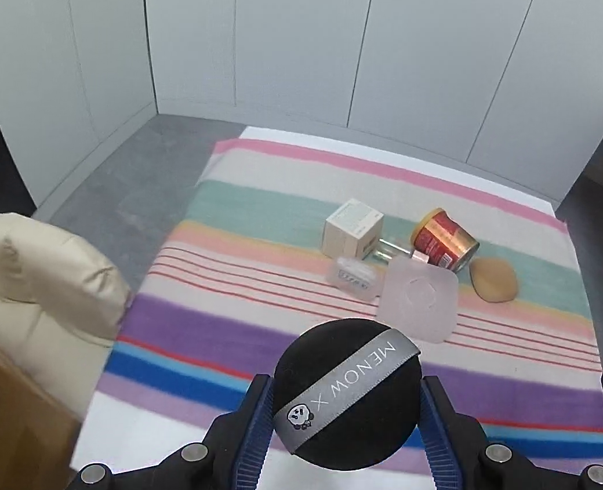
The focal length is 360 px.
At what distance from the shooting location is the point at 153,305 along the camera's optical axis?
0.35m

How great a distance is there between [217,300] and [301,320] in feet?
0.29

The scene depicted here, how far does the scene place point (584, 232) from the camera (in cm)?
118.0

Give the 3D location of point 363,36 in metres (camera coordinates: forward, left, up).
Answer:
(1.029, -0.182, 0.703)

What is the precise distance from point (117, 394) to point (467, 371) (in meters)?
0.34

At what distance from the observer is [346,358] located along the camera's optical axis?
0.372 feet

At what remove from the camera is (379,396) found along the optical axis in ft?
0.34

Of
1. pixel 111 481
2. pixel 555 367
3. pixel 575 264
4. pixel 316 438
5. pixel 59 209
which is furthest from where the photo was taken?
pixel 59 209

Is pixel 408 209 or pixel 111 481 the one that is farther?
pixel 408 209

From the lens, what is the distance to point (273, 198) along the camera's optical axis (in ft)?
1.52

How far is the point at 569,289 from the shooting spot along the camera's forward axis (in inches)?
15.46

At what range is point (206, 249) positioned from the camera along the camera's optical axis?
0.40 meters

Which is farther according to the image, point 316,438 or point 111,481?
point 316,438

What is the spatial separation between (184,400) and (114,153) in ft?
4.41

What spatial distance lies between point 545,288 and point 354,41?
39.68 inches

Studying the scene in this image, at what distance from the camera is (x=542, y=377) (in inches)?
12.08

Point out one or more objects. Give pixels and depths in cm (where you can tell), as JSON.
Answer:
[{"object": "small clear case", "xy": [353, 273]}, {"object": "cream box", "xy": [352, 236], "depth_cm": 35.5}, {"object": "black round powder puff", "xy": [346, 396], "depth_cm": 10.6}, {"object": "striped cloth", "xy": [229, 331], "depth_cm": 33.4}, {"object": "tan sponge", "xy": [493, 280], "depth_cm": 37.3}, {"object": "pink square case", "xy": [418, 305], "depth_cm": 33.5}]

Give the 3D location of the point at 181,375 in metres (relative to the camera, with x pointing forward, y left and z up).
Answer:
(0.302, 0.114, -0.116)
